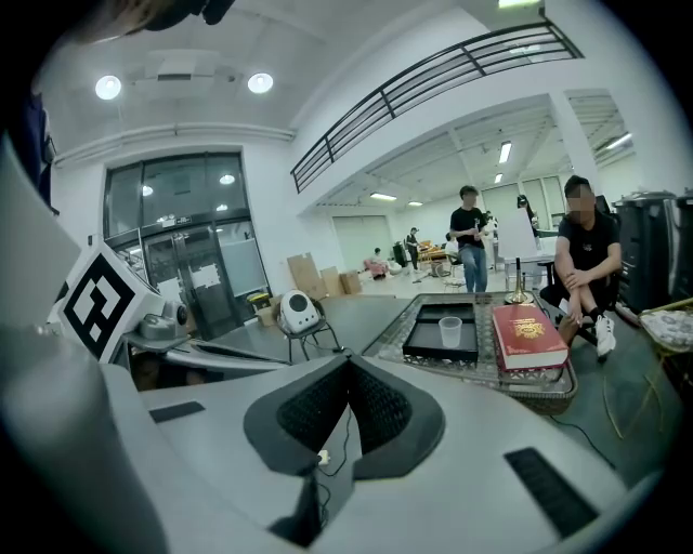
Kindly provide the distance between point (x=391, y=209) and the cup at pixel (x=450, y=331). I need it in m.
~6.772 m
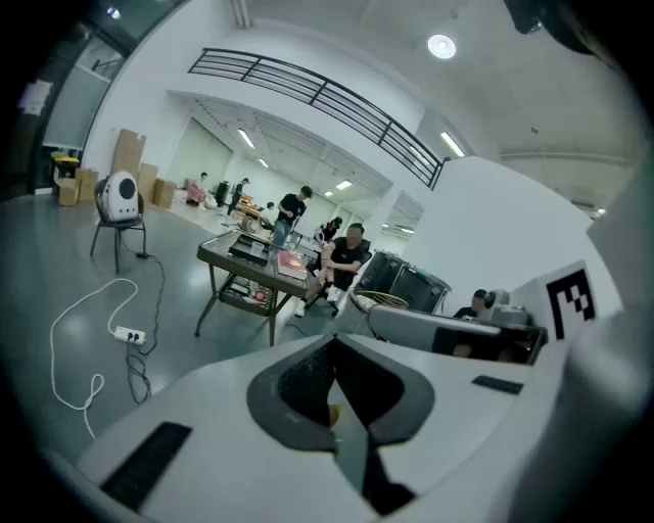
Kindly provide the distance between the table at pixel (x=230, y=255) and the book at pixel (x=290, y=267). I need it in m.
~0.337 m
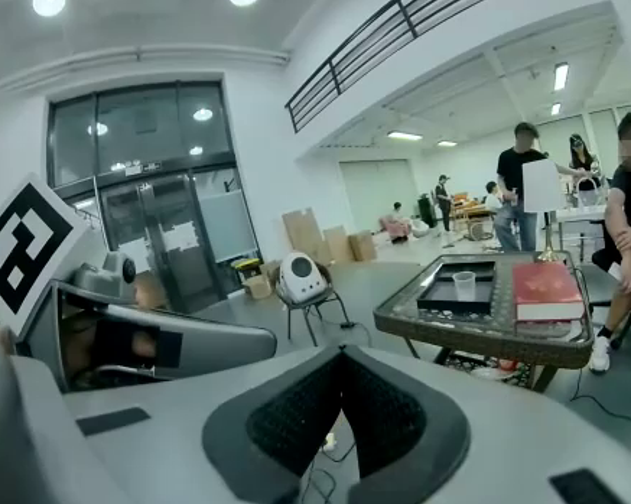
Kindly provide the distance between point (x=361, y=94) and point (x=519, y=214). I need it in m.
~2.554 m
